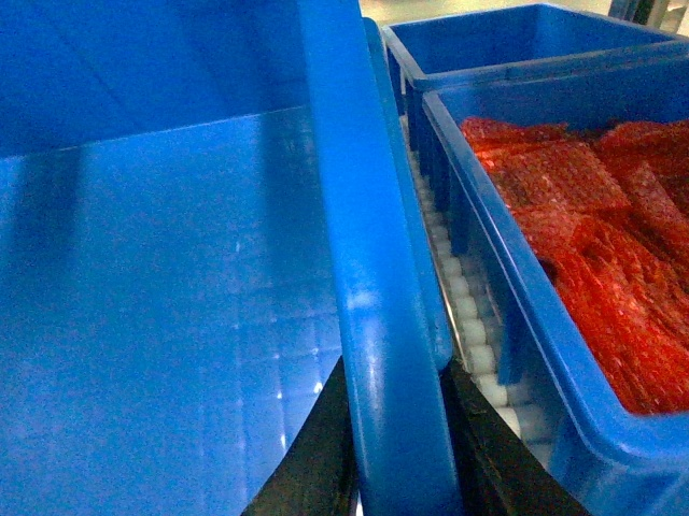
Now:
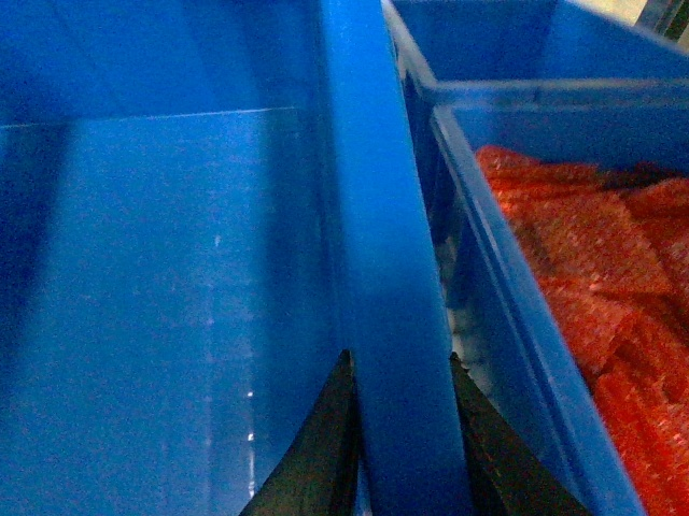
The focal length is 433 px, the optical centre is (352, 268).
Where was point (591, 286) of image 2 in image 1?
[561, 208]
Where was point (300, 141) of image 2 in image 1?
hidden
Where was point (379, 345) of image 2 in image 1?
moved
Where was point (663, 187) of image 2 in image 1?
[621, 130]
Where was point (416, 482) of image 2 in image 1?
on the gripper
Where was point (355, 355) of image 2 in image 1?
on the gripper
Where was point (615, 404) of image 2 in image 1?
[569, 273]
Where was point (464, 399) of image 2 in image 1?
on the gripper
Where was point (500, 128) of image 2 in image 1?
[481, 103]
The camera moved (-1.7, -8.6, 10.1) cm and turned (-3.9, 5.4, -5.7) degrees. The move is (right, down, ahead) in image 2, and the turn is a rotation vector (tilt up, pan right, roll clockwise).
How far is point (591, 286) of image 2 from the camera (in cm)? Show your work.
Match in image 1: (561, 208)
Lens distortion: small
With the camera's turn undone = (561, 208) rotated by (3.9, -5.4, 5.7) degrees = (521, 199)
Parallax in y = 199 - 286 = -87 px
Pixels from centre = 199 - 268 = -69 px
Depth = (focal length · move down - pixels from centre · move ahead) / parallax = (433 · (-8.6) - (-69) · 10.1) / (-87) = (-3723.8 - (-696.9)) / (-87) = -3026.9 / (-87) = 34.8 cm
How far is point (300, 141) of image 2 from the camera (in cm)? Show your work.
Match in image 1: hidden, so can't triangulate
Depth ≈ 28.2 cm
